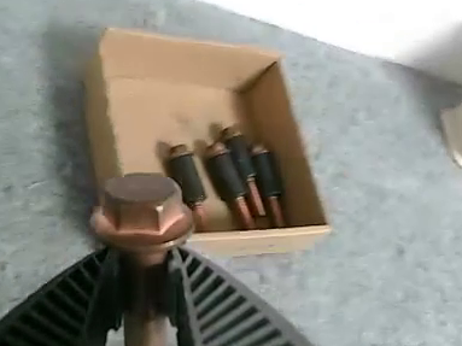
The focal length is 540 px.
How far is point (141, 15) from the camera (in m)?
0.463
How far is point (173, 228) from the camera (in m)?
0.115
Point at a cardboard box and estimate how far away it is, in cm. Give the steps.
Pixel: (158, 92)
Opposite edges: (88, 129), (307, 160)
Size in pixels = sqrt((307 - 88)^2 + (160 - 129)^2) = 221 px
Actual size ≈ 16.4 cm
Depth = focal length * actual size / size in pixels = 540 * 16.4 / 221 = 40.1 cm
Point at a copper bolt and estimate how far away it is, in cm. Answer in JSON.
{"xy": [142, 218], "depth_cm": 11.1}
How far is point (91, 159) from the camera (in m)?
0.382
